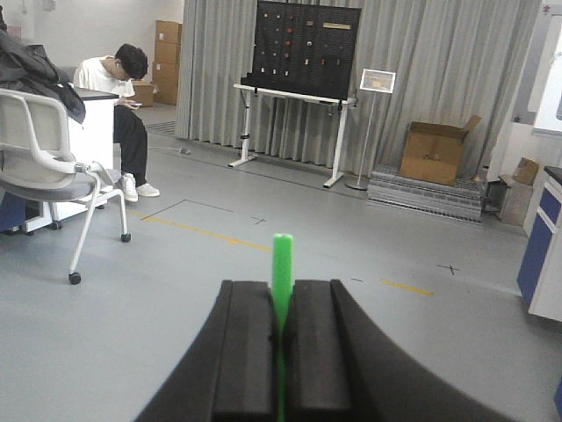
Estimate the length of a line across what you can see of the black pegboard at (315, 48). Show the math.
Real size: about 96.1 cm
Endpoints: (255, 39), (353, 55)
Apparent size = sqrt((353 - 255)^2 + (55 - 39)^2) = 99 px
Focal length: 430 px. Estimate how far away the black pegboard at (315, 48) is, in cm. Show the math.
Distance from the camera = focal length * real size / apparent size = 430 * 96.1 / 99 = 417.4 cm
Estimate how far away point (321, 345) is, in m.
0.086
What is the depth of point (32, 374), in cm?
148.4
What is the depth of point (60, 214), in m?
2.656
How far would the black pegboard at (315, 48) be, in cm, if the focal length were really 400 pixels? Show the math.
Distance from the camera = focal length * real size / apparent size = 400 * 96.1 / 99 = 388.3 cm
